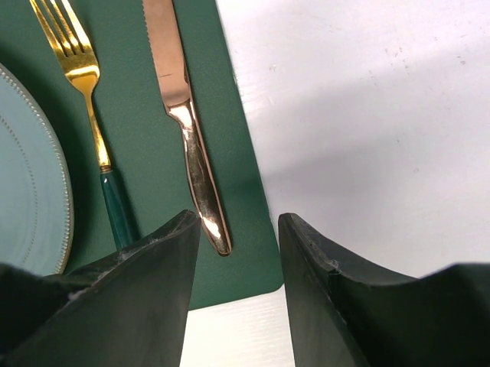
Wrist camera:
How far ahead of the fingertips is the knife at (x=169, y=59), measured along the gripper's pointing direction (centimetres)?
9.6cm
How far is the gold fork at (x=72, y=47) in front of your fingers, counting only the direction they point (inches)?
4.0in
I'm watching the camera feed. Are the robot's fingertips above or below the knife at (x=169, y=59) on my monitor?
below
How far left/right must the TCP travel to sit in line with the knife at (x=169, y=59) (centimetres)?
left: 4.4cm
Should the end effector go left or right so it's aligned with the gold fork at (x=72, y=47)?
left
